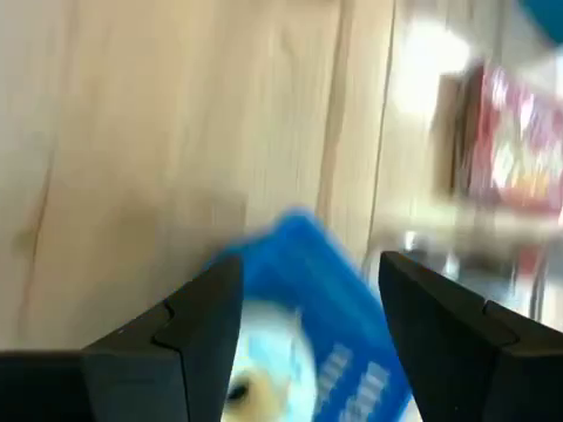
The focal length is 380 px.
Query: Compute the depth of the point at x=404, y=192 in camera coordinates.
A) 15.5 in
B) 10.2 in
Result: B
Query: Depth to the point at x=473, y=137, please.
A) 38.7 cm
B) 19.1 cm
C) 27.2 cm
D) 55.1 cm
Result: C
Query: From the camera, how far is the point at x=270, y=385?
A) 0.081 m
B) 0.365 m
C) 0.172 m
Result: C
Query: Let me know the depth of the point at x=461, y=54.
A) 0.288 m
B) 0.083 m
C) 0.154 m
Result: A
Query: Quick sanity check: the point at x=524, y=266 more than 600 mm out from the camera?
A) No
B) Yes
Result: A
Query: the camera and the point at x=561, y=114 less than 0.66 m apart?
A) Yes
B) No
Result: A
